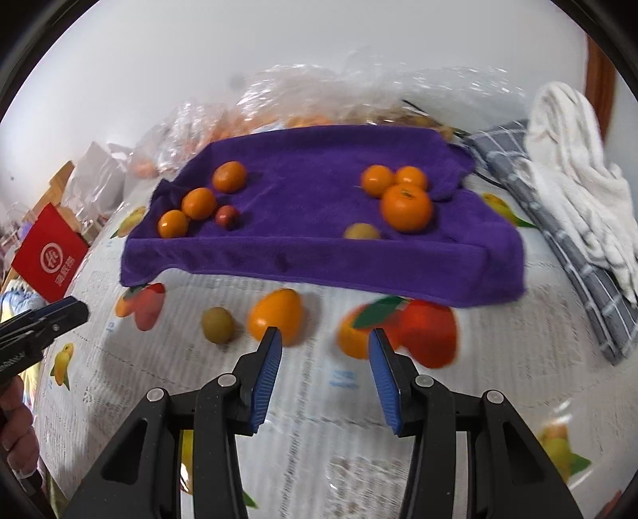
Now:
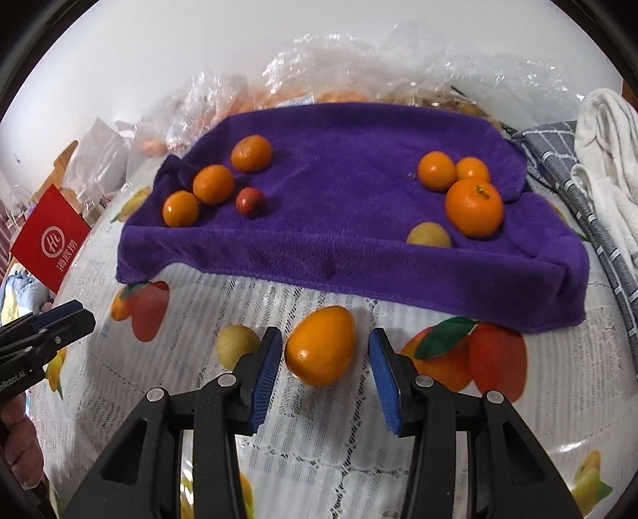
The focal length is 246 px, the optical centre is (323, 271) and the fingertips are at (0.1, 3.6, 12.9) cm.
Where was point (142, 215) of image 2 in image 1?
[141, 230]
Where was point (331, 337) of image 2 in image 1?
[281, 309]
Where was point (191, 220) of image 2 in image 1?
[182, 233]
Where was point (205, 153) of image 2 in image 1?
[192, 177]
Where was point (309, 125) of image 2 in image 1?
[278, 149]
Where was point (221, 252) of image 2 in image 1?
[205, 256]
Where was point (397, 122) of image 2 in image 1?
[352, 141]
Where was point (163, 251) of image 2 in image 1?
[160, 258]
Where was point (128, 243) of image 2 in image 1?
[131, 252]
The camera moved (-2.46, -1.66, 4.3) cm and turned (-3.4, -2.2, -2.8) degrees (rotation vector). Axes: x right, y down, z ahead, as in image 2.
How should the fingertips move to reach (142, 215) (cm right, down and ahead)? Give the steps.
Same point in image 1: (141, 230)
Lens distortion: too large to triangulate
Depth ≈ 17.2 cm
Right of the camera ≈ -16.2 cm
Down from the camera ≈ -5.0 cm
Offset = (right, down, depth) − fingertips = (-16.2, -5.0, 17.2) − (0.1, 3.6, 12.9) = (-16.3, -8.6, 4.3) cm
Would the fingertips close on that exact spot? no
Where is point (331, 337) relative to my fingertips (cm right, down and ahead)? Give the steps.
Same point in image 1: (281, 309)
Lens distortion: small
Without the rotation = (281, 309) rotated by (3.4, 2.2, 2.8) degrees = (289, 292)
Disparity in y = 292 − 337 = -45 px
Pixels from centre = 292 − 271 = 21 px
Depth = (focal length × move down − pixels from centre × move ahead) ÷ disparity = (246 × (-1.66) − 21 × 4.3) ÷ (-45) = (-408.36 − 90.3) ÷ (-45) = -498.66 ÷ (-45) = 11.1 cm
Right of the camera = (x − centre x) × depth ÷ focal length = (331 − 323) × 11.1 ÷ 246 = 0.4 cm
Down from the camera = (y − centre y) × depth ÷ focal length = (337 − 271) × 11.1 ÷ 246 = 3.0 cm
Offset = (right, down, depth) − fingertips = (0.4, 3.0, 11.1) − (0.1, 3.6, 12.9) = (0.3, -0.6, -1.8) cm
Would the fingertips close on that exact spot? maybe
